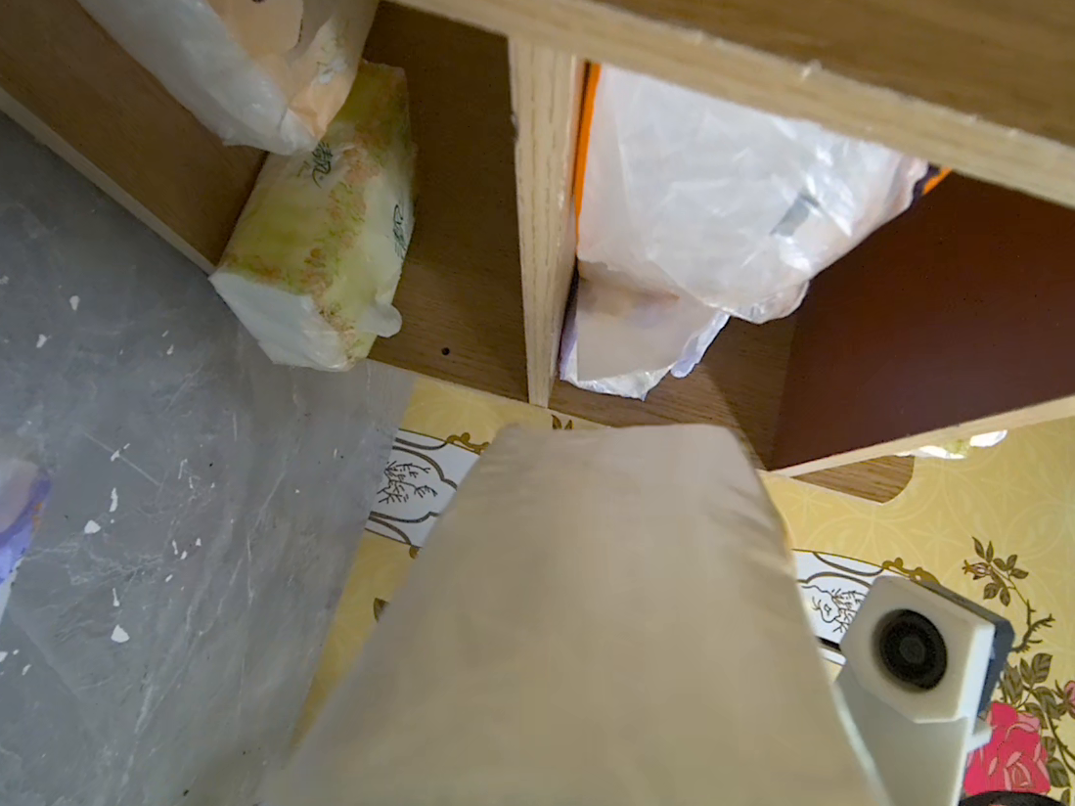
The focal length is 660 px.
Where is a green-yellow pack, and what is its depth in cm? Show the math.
Position in the image: (324, 235)
Opposite edges: (246, 203), (413, 225)
Span in pixels = sqrt((413 - 246)^2 + (225 - 203)^2) = 168 px
Actual span ≈ 7.5 cm
Depth = focal length * actual span / span in pixels = 660 * 7.5 / 168 = 29.5 cm
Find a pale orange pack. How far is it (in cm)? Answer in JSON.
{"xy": [210, 22], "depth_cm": 17.9}
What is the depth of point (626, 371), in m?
0.29
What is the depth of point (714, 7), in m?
0.09
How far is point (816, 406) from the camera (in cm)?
34.5
